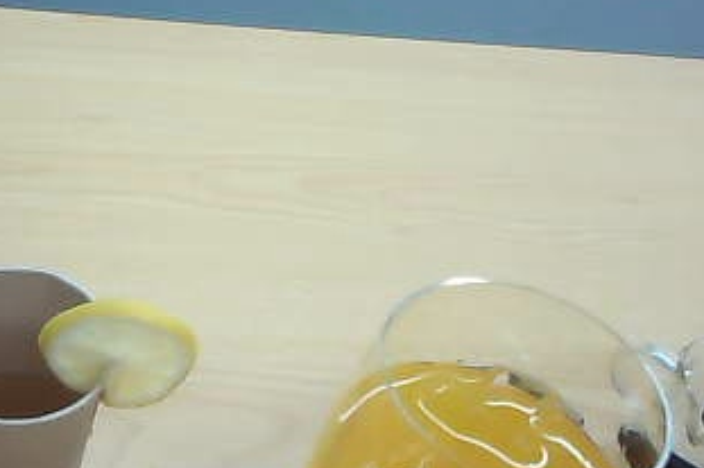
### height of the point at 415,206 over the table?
Its height is 0 millimetres.

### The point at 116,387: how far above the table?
Its height is 84 millimetres.

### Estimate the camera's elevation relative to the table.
The camera is at 355 millimetres.

